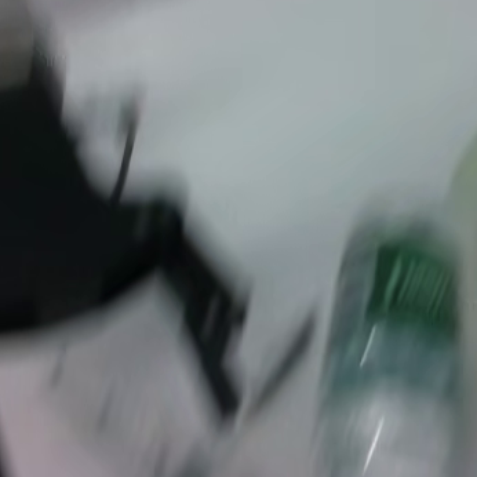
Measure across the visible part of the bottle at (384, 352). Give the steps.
Real size ~ 6.0 cm
Edge pixels: (324, 352), (461, 352)
Size in pixels = 461 - 324 = 137 px
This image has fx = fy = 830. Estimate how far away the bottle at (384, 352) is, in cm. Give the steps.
Distance = focal length * real size / size in pixels = 830 * 6.0 / 137 = 36.4 cm
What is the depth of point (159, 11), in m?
0.790
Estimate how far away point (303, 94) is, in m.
0.626
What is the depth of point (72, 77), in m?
0.709
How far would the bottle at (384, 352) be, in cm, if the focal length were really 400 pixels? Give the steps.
Distance = focal length * real size / size in pixels = 400 * 6.0 / 137 = 17.5 cm
